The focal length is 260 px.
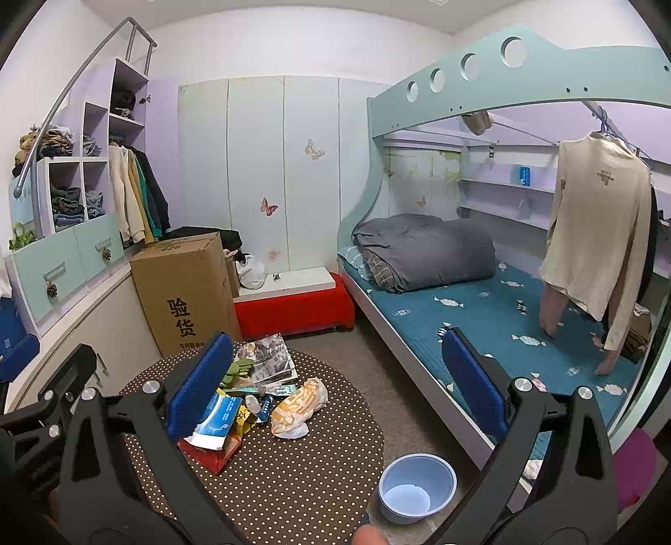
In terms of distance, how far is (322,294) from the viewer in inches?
65.72

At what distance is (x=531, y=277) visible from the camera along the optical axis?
1465 mm

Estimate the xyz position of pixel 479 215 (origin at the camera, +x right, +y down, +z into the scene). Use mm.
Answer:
(1233, -369, 1978)

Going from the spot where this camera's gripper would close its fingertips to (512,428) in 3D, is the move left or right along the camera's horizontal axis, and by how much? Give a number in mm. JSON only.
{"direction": "right", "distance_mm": 47}

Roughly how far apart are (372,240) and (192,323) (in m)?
1.186

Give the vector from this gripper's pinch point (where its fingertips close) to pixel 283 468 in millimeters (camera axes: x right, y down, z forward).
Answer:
(-84, 287, 166)

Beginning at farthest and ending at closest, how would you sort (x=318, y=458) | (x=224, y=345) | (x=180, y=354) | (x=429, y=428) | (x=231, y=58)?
1. (x=231, y=58)
2. (x=429, y=428)
3. (x=180, y=354)
4. (x=318, y=458)
5. (x=224, y=345)

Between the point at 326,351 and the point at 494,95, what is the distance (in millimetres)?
1654

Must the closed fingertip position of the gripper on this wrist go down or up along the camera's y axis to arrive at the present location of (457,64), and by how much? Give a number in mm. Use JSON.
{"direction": "up", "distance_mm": 839}

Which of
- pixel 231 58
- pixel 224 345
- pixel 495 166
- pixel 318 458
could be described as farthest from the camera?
pixel 495 166

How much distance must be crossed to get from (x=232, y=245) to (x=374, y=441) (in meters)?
1.504

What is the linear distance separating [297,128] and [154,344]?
1.655 meters

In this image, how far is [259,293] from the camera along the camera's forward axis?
1.609 m

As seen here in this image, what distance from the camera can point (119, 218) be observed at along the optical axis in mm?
973

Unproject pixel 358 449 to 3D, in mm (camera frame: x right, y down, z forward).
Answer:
(33, 304, 329)

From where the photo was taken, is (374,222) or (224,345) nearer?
(224,345)

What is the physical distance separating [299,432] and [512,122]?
57.79 inches

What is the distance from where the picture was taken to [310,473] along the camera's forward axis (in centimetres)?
28.8

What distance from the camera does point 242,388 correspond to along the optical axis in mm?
422

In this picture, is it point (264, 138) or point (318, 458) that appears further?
point (264, 138)

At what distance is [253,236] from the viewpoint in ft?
5.905

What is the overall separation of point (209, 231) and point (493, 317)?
176.2 cm

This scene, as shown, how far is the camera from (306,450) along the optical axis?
0.331 metres

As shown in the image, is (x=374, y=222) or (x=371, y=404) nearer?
(x=371, y=404)

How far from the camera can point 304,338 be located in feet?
5.787

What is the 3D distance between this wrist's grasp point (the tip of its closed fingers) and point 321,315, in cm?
162.3

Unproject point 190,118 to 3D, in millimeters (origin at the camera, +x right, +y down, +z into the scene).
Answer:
(-1028, -978, 1406)
